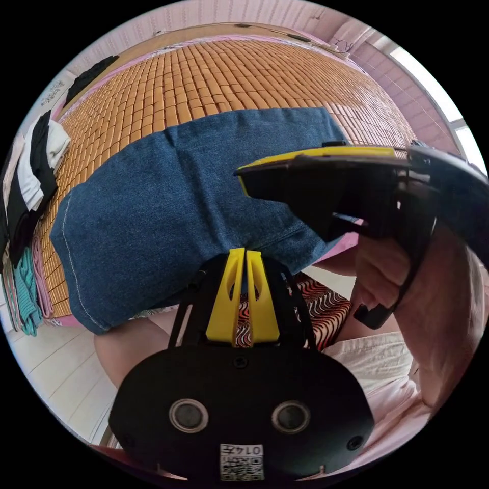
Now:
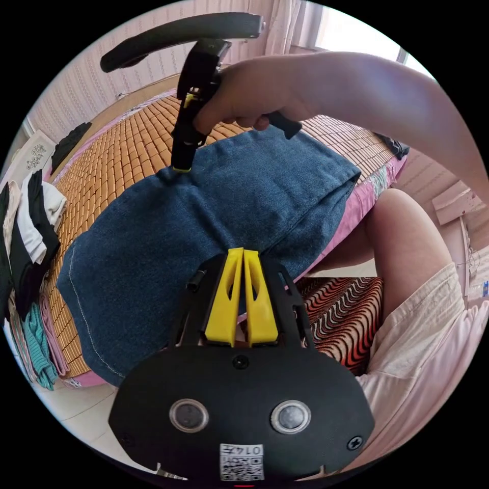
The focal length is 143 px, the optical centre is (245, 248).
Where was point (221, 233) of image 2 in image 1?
[214, 218]
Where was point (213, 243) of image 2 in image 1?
[203, 226]
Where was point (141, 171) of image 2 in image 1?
[151, 123]
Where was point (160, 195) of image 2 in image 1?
[161, 157]
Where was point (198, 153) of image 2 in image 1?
[216, 117]
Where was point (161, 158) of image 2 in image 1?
[176, 112]
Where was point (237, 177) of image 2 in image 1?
[250, 158]
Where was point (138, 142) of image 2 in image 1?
[158, 86]
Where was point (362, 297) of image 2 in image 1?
[328, 313]
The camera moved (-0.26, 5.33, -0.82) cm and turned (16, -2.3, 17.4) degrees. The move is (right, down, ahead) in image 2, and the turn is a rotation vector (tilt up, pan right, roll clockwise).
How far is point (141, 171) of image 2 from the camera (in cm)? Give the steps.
In image 1: (151, 123)
Lens distortion: too large to triangulate
Estimated depth ≈ 27.6 cm
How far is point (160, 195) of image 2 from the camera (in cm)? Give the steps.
In image 1: (161, 157)
Lens distortion: too large to triangulate
Estimated depth ≈ 22.3 cm
